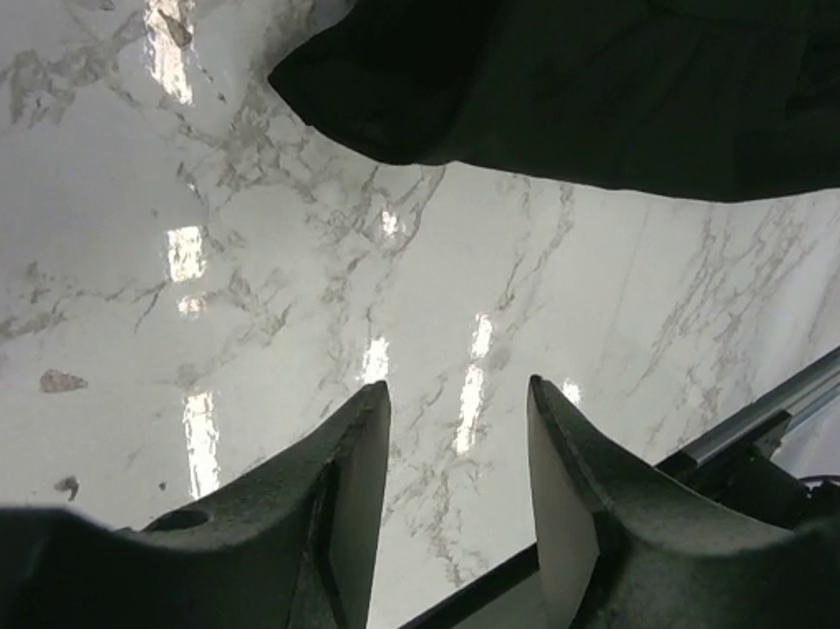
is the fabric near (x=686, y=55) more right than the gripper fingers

Yep.

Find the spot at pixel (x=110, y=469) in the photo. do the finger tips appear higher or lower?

Higher.

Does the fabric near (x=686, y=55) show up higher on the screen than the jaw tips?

Yep.

